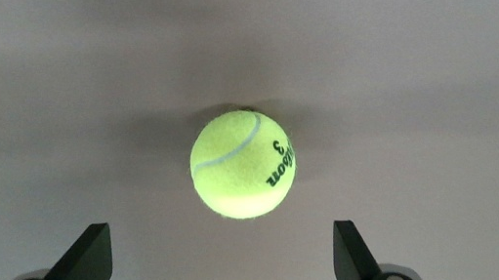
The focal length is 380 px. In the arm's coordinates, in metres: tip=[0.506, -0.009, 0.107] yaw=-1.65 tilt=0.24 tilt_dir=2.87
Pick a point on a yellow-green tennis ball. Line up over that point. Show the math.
Yellow-green tennis ball: pixel (243, 165)
Going straight down, the gripper lands at: (232, 156)
Offset right in the picture ≈ 0.006 m
Offset up in the picture ≈ -0.005 m
Picture right, in the arm's axes = (cos(yaw), sin(yaw)) = (cos(-1.65), sin(-1.65)) = (-0.079, -0.997)
Picture up, in the arm's axes = (-sin(yaw), cos(yaw)) = (0.997, -0.079)
Move = offset right × picture right + offset up × picture up = 0.006 × (-0.079, -0.997) + (-0.005) × (0.997, -0.079) = (-0.005, -0.006) m
Goal = tip + move = (0.506, -0.009) + (-0.005, -0.006) = (0.501, -0.015) m
Distance to move = √((-0.005)² + (-0.006)²) = 0.008 m
Lined up before the move (within 0.02 m)? 0.008 < 0.02, so yes
